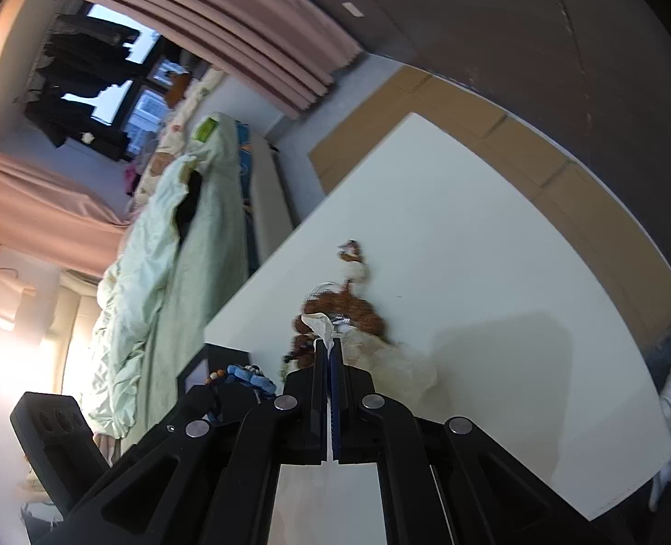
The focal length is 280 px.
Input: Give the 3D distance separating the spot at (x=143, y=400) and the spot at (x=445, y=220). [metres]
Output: 0.906
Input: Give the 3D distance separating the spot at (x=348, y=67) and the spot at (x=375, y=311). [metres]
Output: 1.801
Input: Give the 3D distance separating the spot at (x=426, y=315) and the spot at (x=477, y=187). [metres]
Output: 0.106
